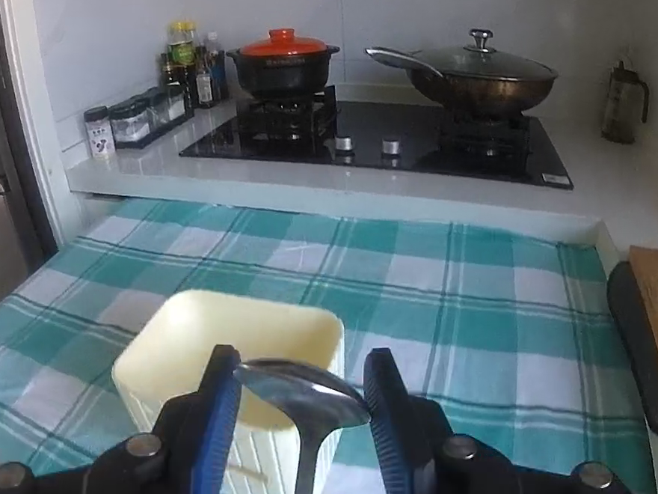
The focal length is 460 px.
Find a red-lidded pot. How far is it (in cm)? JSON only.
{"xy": [282, 66], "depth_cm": 89.8}
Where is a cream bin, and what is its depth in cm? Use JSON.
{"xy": [256, 340], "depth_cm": 38.9}
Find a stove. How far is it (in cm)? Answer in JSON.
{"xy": [374, 145], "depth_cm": 87.6}
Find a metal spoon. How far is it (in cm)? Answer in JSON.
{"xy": [304, 396], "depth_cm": 10.7}
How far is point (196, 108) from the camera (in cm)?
121.5
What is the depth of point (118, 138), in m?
0.963
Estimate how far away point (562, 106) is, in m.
1.024
